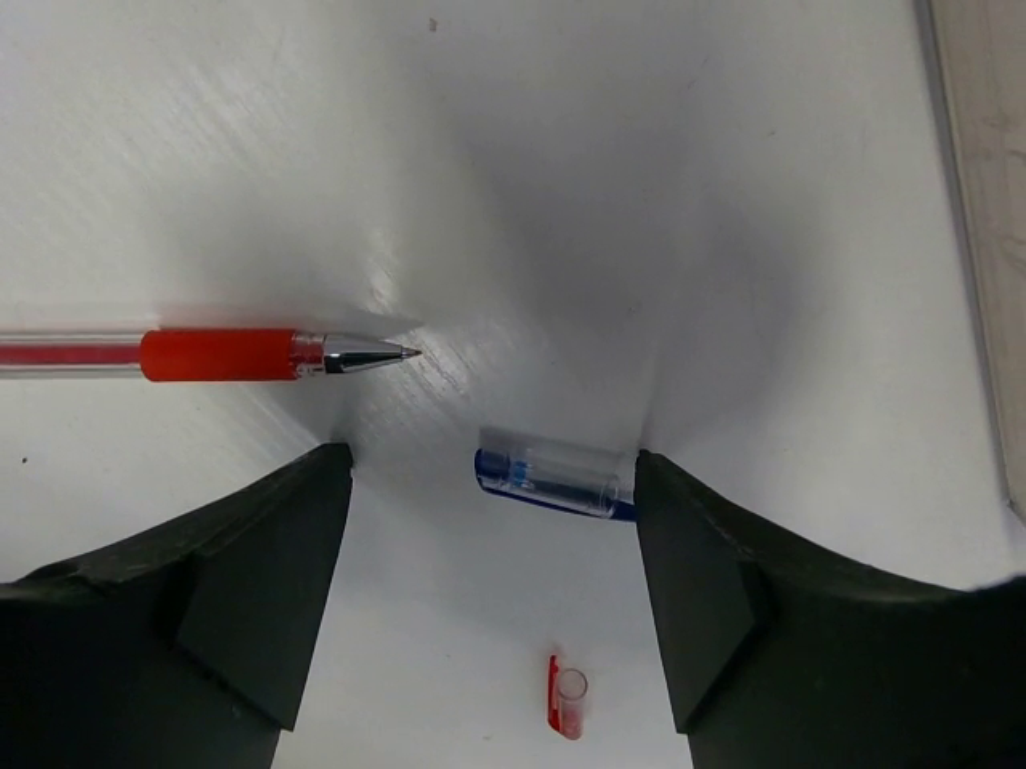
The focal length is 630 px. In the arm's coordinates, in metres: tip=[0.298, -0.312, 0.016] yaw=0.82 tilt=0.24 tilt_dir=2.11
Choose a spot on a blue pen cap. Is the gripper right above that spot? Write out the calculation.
Blue pen cap: pixel (547, 473)
Spot straight below the gripper: (487, 455)
Error right in the picture ≈ 0.015 m
Error up in the picture ≈ -0.007 m
Picture right, in the arm's axes = (cos(yaw), sin(yaw)) = (cos(0.82), sin(0.82)) = (0.682, 0.731)
Picture up, in the arm's axes = (-sin(yaw), cos(yaw)) = (-0.731, 0.682)
Move = error right × picture right + error up × picture up = 0.015 × (0.682, 0.731) + (-0.007) × (-0.731, 0.682) = (0.015, 0.006) m
Target = tip + move = (0.298, -0.312) + (0.015, 0.006) = (0.313, -0.306) m
Length of the move = √(0.015² + 0.006²) = 0.016 m
Lined up (within 0.02 m)? 0.016 < 0.02, so yes
